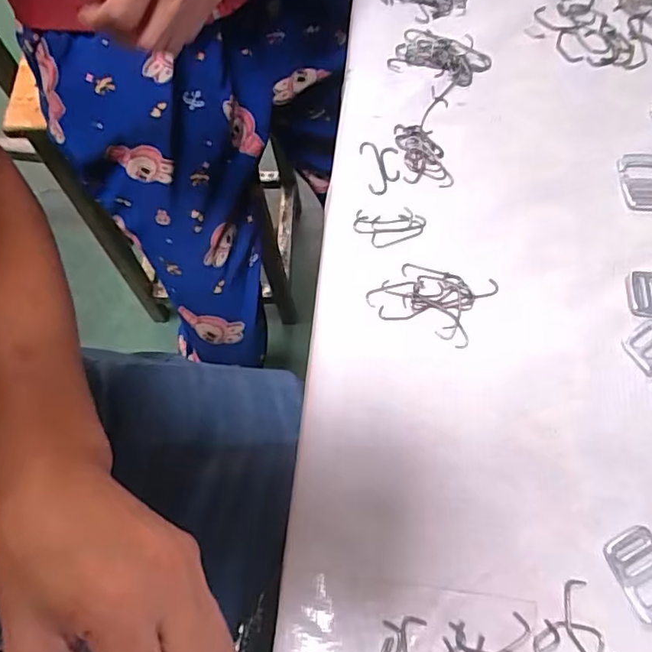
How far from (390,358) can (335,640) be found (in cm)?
16.1

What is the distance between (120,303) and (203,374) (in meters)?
0.846

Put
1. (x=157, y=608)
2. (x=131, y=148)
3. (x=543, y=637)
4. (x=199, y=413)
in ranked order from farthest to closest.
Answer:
(x=131, y=148) → (x=199, y=413) → (x=543, y=637) → (x=157, y=608)

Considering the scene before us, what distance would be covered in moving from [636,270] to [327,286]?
211mm

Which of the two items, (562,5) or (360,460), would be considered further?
(562,5)

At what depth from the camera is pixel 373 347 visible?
0.354 meters

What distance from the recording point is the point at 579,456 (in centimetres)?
33.5

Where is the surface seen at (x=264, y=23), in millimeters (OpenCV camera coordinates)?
(-65, -320, 569)

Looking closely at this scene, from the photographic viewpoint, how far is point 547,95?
435mm

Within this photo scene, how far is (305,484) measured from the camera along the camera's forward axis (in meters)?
0.330

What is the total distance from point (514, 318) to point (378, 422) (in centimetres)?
11.6

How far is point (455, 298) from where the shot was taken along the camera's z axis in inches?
14.56

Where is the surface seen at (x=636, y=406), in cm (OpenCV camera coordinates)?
(19.4, 5.0, 34.6)

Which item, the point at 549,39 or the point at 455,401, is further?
the point at 549,39

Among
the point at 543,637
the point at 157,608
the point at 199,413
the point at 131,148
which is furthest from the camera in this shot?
the point at 131,148

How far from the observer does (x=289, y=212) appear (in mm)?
1173

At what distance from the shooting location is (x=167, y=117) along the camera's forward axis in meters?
0.518

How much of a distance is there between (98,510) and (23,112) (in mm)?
618

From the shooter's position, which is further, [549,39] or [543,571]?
[549,39]

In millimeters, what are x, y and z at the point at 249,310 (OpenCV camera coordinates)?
(-93, -19, 666)

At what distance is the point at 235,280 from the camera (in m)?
0.629

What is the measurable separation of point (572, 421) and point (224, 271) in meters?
0.400

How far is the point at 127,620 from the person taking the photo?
18.8cm
